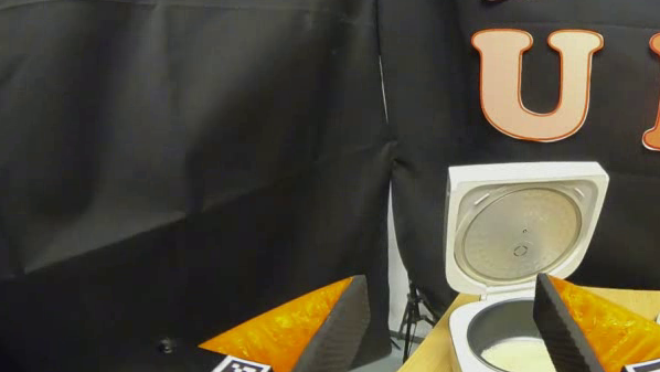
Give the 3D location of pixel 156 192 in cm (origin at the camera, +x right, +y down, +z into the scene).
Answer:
(-27.6, 2.2, 50.5)

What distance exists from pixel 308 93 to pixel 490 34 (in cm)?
45.5

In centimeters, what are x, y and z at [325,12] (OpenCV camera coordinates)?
(-3.8, -44.4, 73.1)

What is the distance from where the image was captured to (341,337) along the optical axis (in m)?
0.125

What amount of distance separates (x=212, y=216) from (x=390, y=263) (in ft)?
2.388

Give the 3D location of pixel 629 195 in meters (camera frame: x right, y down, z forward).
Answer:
(0.640, 0.052, 0.567)

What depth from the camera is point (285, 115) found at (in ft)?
2.269

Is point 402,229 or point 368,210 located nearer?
point 368,210

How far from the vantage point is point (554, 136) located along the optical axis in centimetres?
65.8

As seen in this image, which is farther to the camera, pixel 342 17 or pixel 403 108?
pixel 403 108

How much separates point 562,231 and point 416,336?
116.8cm

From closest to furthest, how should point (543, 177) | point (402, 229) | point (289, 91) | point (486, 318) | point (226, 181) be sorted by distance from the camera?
point (543, 177), point (486, 318), point (226, 181), point (289, 91), point (402, 229)

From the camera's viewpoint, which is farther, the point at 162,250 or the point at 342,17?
the point at 342,17

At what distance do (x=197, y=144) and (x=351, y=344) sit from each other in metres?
0.498

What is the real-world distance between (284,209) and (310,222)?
0.087 meters

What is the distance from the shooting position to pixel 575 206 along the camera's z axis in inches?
14.21

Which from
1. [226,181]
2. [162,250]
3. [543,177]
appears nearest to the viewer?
[543,177]

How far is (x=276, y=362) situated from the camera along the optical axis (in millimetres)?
95

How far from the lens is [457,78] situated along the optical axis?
806mm

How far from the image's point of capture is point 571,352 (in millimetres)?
82

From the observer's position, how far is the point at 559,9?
0.561 metres

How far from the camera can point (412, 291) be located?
46.45 inches

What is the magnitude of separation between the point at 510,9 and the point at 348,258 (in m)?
0.807
